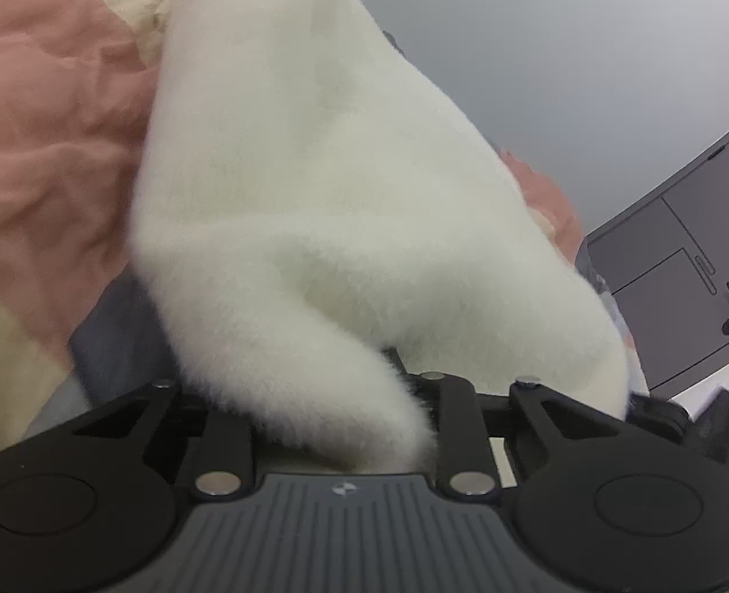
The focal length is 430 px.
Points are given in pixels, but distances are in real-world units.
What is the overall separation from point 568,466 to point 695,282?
1.569m

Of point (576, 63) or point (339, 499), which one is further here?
point (576, 63)

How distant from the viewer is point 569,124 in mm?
1416

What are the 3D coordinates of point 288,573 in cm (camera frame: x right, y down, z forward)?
(-0.9, 3.5, 4.7)

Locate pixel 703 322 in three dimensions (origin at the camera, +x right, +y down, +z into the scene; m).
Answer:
(1.096, 0.109, 1.086)

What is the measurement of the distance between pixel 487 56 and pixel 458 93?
0.590 feet

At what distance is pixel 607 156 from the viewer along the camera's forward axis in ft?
4.783

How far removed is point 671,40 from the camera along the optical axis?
1.092 metres

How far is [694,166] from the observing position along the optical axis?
1.366 m

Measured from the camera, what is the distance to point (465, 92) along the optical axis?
142.8 cm

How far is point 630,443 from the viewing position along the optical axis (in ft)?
0.224

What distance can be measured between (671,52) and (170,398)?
182.3 centimetres

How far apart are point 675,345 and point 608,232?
65.3 cm

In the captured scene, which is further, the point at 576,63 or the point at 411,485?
the point at 576,63

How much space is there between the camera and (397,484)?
0.064m

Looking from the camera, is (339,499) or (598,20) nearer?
(339,499)

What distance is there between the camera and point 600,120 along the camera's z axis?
1374mm
